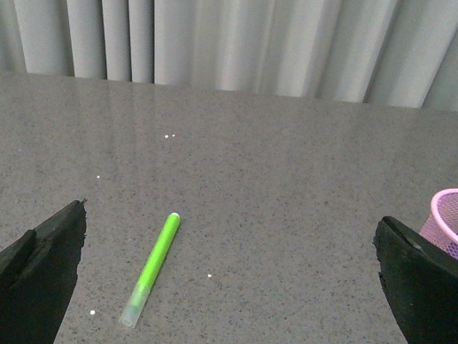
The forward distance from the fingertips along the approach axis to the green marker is 14.9 centimetres.
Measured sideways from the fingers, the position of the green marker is 5.6 centimetres to the left.
